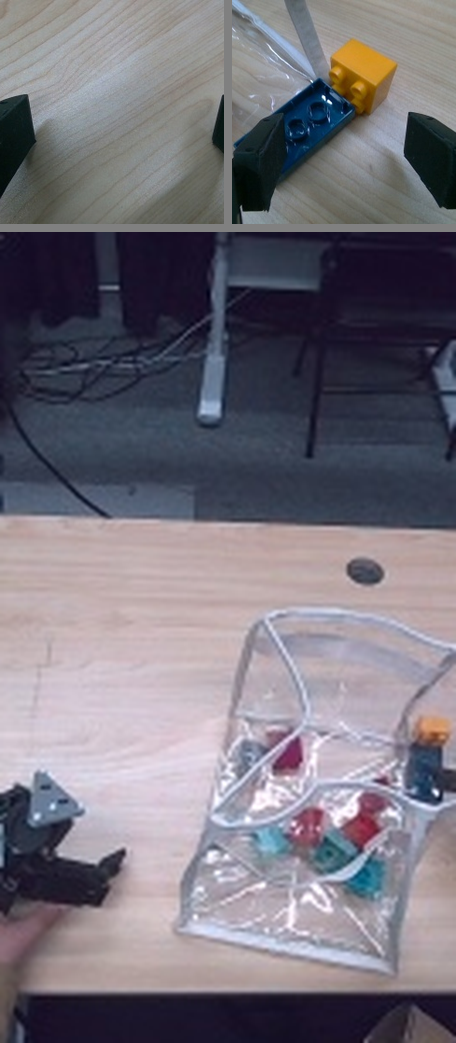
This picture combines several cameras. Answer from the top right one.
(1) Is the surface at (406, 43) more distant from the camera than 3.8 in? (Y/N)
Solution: Y
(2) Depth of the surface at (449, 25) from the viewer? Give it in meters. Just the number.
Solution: 0.168
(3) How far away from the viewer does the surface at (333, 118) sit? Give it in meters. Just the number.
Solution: 0.118
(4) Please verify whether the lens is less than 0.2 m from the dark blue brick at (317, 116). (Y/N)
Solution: Y
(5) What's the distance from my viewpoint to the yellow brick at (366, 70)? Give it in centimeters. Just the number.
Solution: 10.6
